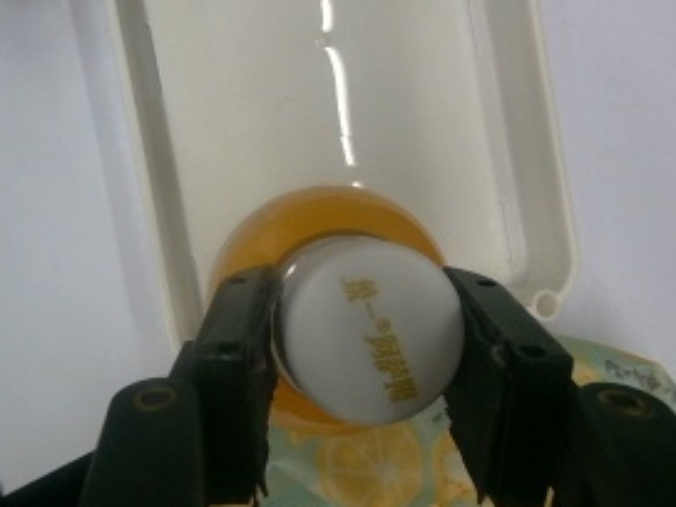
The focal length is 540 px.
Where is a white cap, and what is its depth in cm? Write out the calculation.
Position in the image: (371, 321)
Edges: (277, 312), (461, 351)
Size in pixels = √((461 - 277)² + (351 - 312)²) = 188 px
Actual size ≈ 3.2 cm
Distance from the camera = focal length × actual size / size in pixels = 540 × 3.2 / 188 = 9.2 cm
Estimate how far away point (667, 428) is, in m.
0.065
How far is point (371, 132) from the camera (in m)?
0.286
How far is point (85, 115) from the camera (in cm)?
25.8
